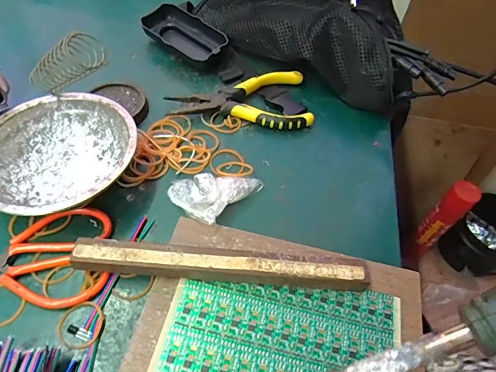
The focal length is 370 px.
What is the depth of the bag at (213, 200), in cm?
32.5
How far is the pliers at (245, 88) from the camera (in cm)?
40.2
